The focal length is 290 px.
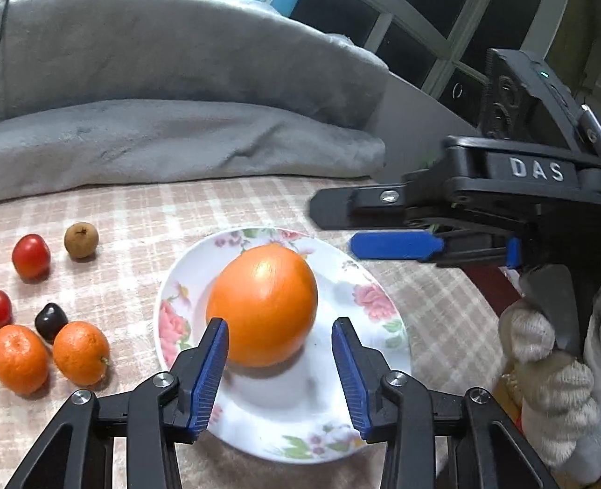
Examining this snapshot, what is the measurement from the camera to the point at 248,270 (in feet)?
0.484

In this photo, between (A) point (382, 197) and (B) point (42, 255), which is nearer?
(A) point (382, 197)

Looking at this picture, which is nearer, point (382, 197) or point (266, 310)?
point (382, 197)

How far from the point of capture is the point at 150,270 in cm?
19.9

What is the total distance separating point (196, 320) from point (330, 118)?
36.6cm

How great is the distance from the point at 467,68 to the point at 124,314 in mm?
2187

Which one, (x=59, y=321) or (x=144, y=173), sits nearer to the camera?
(x=59, y=321)

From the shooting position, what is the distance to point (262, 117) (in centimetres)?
32.5

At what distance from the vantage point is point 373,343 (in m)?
0.206

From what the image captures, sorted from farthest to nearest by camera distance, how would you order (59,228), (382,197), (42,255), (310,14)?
(310,14), (59,228), (42,255), (382,197)

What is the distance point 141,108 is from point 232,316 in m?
0.237

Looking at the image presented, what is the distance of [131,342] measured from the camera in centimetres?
15.3

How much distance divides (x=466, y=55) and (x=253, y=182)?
2.057m

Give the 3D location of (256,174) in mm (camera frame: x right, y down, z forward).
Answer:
(-54, -87, 347)

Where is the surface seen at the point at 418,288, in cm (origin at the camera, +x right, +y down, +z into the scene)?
(13.9, 5.1, 31.5)

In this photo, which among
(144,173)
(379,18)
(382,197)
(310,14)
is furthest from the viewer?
(379,18)

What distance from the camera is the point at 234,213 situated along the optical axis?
0.284m

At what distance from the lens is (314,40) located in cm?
29.9

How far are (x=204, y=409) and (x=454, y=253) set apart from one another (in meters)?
0.160

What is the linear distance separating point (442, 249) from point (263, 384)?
141 mm

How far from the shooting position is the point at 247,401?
14.8cm

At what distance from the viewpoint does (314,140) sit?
0.375 m

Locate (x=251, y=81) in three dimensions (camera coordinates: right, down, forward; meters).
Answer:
(-0.056, -0.197, 0.305)
